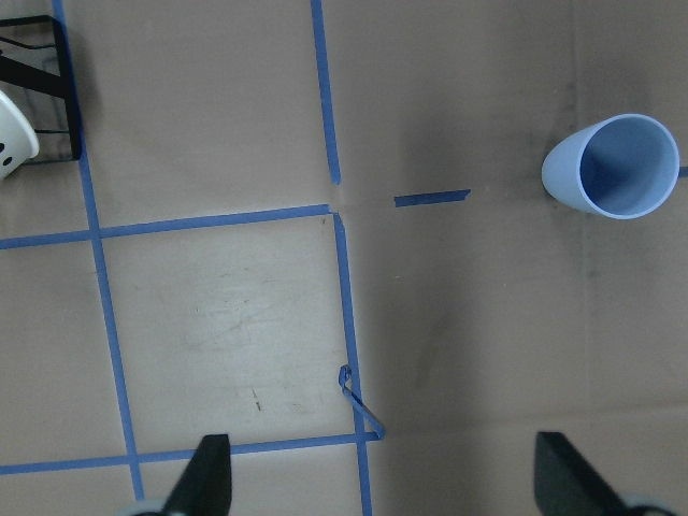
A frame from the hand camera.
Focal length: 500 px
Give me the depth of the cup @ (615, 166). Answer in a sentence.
It's 0.445 m away.

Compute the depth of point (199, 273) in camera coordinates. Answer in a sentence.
I'd estimate 0.495 m.

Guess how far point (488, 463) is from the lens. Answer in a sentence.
The camera is 0.521 m from point (488, 463).

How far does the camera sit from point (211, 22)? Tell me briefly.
Around 0.461 m.

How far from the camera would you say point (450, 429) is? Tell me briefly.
0.516 m.

